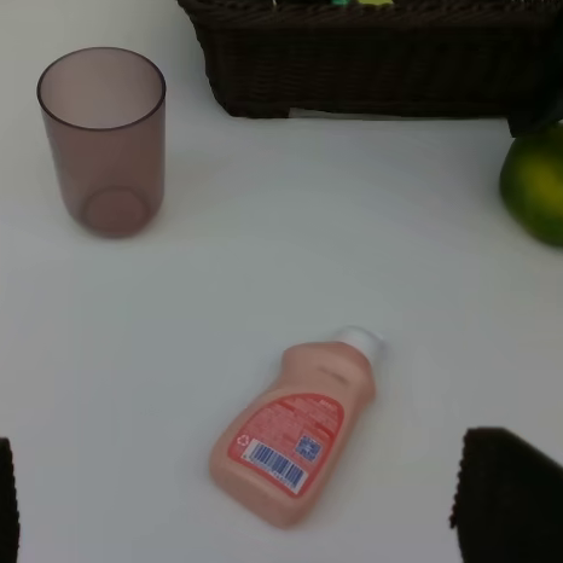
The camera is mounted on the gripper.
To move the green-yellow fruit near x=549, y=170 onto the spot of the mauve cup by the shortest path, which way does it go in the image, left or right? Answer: left
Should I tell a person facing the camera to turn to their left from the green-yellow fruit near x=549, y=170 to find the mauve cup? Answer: no
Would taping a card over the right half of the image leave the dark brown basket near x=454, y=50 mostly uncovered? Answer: no
